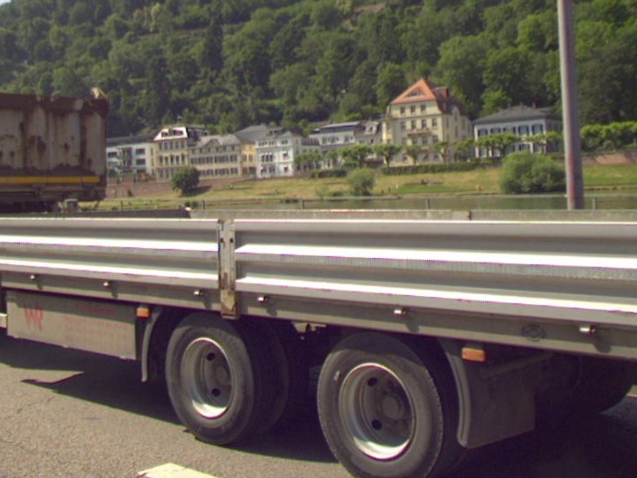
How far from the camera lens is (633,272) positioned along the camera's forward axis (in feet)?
12.0

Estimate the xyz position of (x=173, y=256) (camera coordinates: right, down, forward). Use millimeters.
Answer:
(-886, 102, 5429)

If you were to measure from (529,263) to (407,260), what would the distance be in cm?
62

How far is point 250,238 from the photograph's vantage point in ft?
28.0

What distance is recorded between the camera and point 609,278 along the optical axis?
12.3 feet

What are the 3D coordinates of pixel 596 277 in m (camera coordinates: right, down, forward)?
(1.10, 0.14, 3.79)

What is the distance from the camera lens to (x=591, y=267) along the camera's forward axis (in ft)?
12.5

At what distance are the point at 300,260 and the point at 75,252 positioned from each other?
1750 millimetres

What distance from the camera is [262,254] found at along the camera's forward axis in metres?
5.01

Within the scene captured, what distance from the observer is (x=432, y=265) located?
14.0 feet

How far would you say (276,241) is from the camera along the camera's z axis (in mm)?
8345

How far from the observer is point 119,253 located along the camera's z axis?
578 centimetres

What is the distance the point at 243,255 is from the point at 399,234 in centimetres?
256

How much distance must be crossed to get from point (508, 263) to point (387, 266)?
629mm

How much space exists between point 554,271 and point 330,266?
1.20m

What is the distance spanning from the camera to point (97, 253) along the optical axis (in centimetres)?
593

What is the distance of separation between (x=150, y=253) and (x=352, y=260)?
1406mm

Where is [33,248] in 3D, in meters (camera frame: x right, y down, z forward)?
(-2.10, 0.07, 6.47)
